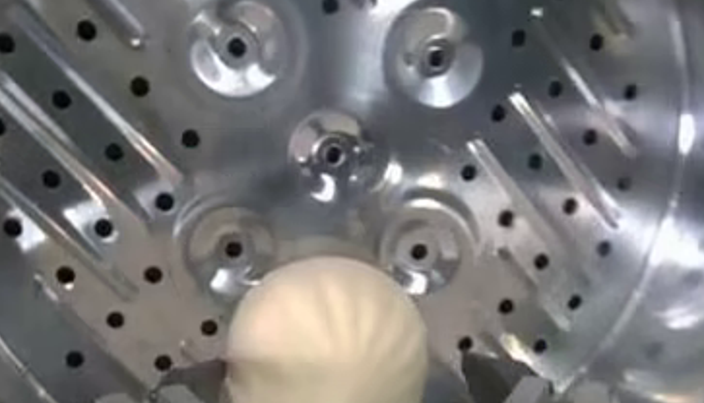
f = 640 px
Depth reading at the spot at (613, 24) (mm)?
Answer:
The depth is 245mm.
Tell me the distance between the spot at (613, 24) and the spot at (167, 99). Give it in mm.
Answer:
I get 166mm.
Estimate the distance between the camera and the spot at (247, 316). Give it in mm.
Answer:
244mm, roughly.
